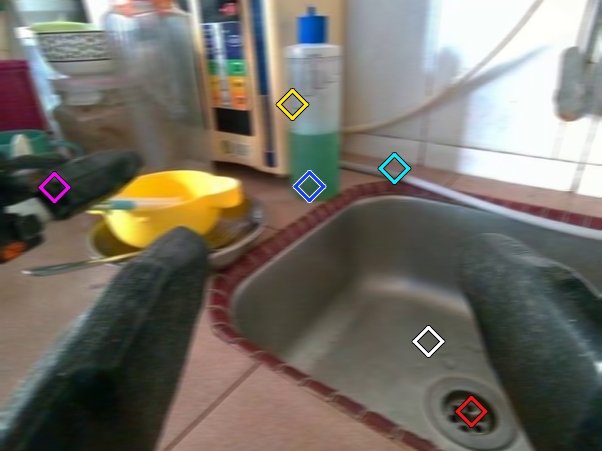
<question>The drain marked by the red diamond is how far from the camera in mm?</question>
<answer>385</answer>
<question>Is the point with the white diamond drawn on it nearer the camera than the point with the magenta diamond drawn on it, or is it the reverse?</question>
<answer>point with the magenta diamond drawn on it</answer>
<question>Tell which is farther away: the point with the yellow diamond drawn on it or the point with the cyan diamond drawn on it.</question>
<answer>point with the cyan diamond drawn on it</answer>
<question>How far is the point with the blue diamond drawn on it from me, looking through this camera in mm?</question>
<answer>440</answer>
